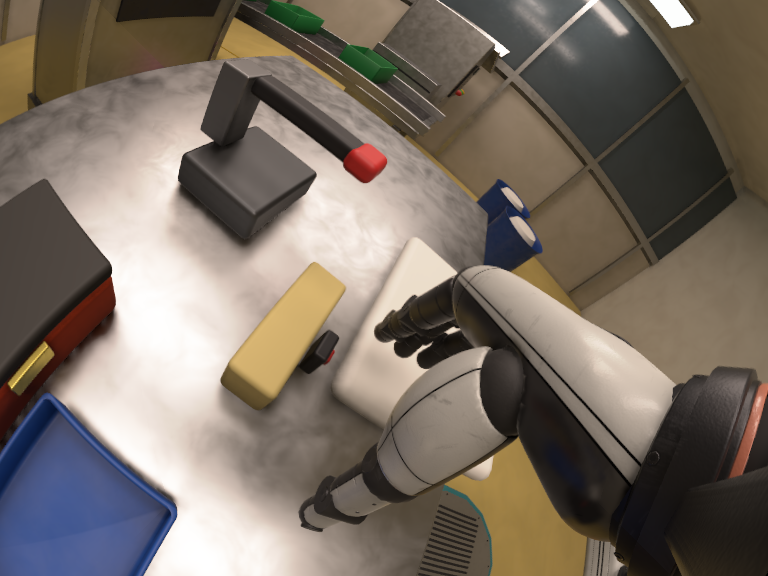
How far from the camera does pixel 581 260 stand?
11.802 ft

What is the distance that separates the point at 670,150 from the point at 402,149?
3729mm

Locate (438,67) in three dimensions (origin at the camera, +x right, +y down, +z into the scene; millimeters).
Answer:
(432, -1748, 2080)

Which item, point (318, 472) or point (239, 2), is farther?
point (239, 2)

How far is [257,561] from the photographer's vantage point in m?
0.191

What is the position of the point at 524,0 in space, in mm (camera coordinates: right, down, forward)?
(1417, -2899, 2047)

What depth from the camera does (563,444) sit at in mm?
66

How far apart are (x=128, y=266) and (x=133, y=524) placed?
251 millimetres

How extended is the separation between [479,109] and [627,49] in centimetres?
189.1

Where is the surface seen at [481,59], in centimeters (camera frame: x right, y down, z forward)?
(77.2, -181.0, 198.7)

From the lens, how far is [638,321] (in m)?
2.964

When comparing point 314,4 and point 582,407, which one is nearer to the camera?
point 582,407

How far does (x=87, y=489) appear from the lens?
0.136 meters

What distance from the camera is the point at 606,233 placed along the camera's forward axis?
3261mm

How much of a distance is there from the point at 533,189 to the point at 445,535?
3.528 meters

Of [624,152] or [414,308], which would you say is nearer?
[414,308]

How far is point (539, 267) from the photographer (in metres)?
3.736

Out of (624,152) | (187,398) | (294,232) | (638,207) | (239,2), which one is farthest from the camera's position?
(638,207)

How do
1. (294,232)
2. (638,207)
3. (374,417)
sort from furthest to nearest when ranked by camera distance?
(638,207)
(294,232)
(374,417)

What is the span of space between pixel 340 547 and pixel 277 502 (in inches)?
3.17

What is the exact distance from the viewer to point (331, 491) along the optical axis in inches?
5.48

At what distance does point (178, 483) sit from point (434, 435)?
0.801 ft

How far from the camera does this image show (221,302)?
0.314 m
